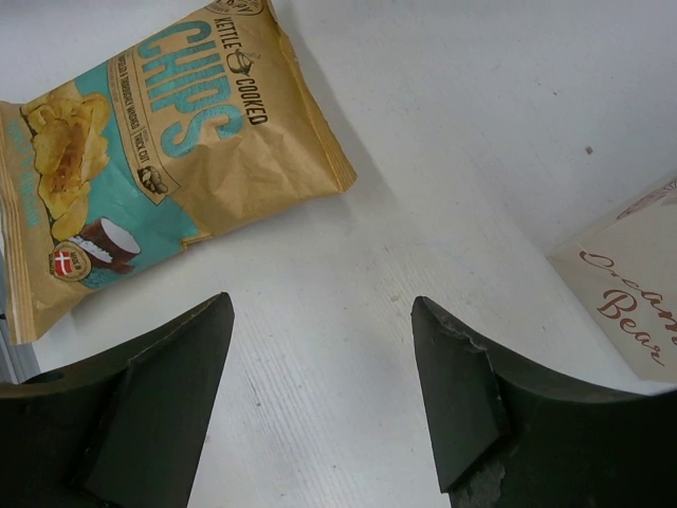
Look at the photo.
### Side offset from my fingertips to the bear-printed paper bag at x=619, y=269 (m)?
0.176 m right

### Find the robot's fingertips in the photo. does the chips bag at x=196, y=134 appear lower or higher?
Higher

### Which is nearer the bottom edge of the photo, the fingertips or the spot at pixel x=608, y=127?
The fingertips

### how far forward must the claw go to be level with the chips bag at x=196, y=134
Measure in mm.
141 mm

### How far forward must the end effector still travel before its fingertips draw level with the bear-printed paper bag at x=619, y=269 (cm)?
7.2 cm

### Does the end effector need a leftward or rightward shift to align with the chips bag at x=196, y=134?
Left

